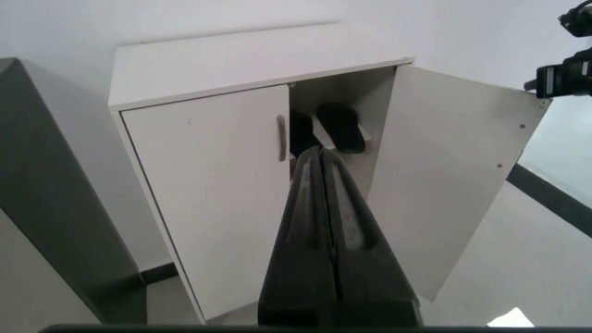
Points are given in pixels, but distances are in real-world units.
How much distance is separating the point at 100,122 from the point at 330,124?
50.3cm

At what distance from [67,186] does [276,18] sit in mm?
547

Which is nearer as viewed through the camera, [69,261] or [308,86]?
[69,261]

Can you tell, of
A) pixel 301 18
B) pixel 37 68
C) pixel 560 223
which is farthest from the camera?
pixel 560 223

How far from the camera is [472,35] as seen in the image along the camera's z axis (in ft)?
2.95

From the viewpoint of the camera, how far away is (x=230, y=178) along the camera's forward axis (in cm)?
52.8

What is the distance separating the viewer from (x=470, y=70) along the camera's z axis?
0.98 meters

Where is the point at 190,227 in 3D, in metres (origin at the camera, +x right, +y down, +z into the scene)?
(-0.189, 0.106, 0.564)

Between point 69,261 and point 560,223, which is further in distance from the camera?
point 560,223

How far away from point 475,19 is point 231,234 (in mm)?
886

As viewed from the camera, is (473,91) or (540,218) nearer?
(473,91)

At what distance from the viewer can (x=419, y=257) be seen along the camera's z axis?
28.95 inches

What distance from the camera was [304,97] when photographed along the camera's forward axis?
2.608 ft

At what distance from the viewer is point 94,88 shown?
0.61 metres

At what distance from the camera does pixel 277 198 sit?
59.5 cm

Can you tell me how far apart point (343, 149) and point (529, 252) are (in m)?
0.97

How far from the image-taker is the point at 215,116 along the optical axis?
0.45 meters

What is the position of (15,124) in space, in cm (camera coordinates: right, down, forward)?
(-43.4, -6.9, 48.3)

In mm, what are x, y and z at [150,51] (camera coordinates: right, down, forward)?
(-260, -214, 559)

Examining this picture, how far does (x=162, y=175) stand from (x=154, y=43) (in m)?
0.28

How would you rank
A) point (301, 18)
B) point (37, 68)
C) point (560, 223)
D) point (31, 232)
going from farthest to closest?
point (560, 223)
point (301, 18)
point (37, 68)
point (31, 232)

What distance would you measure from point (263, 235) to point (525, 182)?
1.23 m

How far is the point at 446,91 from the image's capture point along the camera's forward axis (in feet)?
1.68
